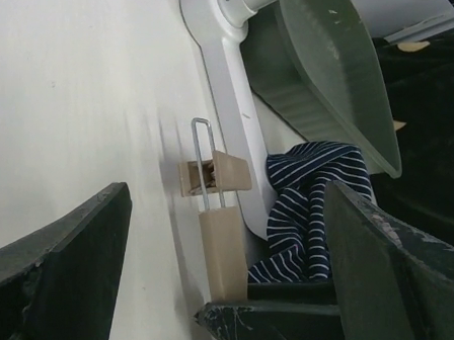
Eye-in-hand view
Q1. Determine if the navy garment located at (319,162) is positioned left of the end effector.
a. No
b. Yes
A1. a.

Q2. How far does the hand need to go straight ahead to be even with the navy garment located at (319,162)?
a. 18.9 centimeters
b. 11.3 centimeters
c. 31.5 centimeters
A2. b.

